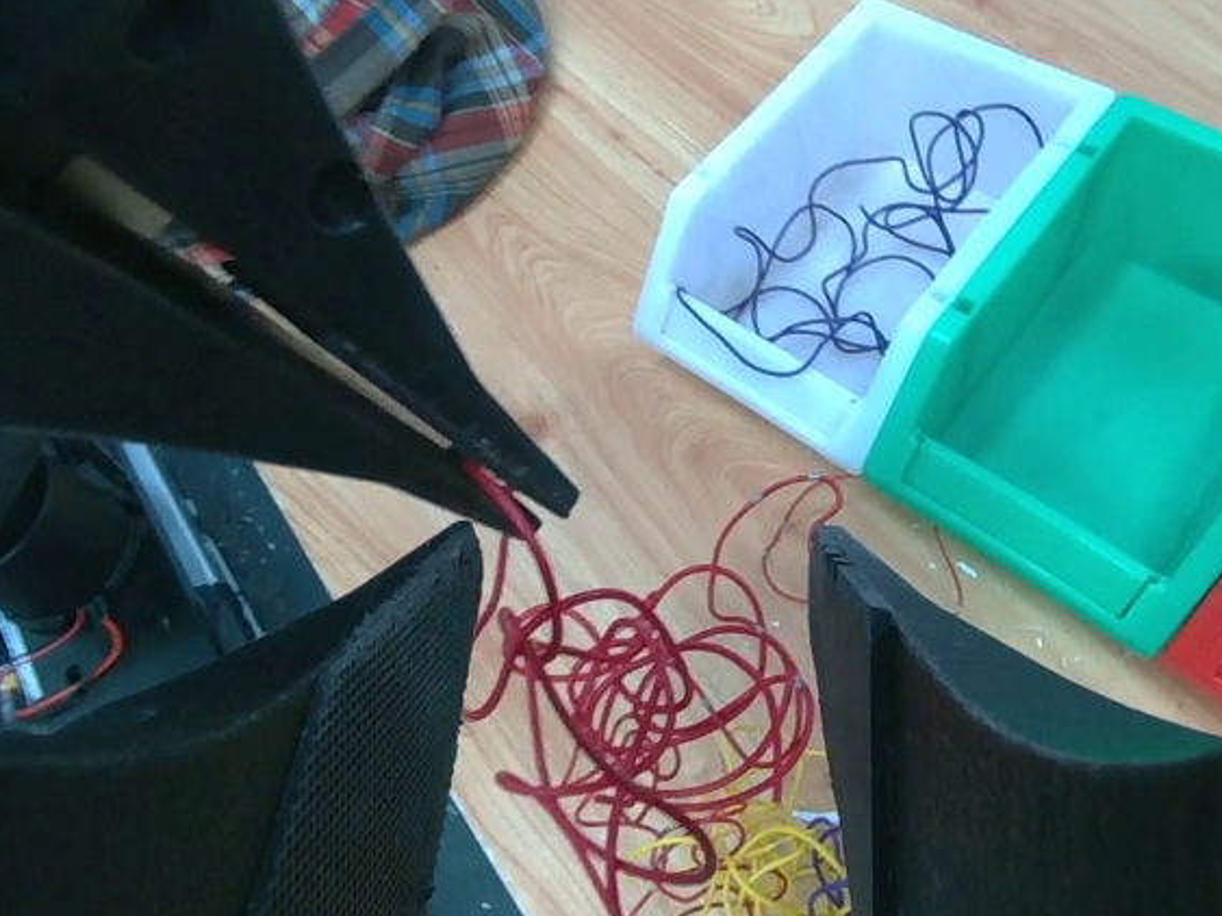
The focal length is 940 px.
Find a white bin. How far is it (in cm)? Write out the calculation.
Pixel: (893, 68)
Opposite edges: (725, 391), (966, 35)
Span in pixels = sqrt((966 - 725)^2 + (391 - 35)^2) = 430 px
Real span ≈ 18.4 cm
Depth = focal length * real span / span in pixels = 940 * 18.4 / 430 = 40.2 cm
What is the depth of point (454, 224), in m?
0.497
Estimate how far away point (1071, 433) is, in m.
0.389
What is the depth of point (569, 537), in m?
0.402
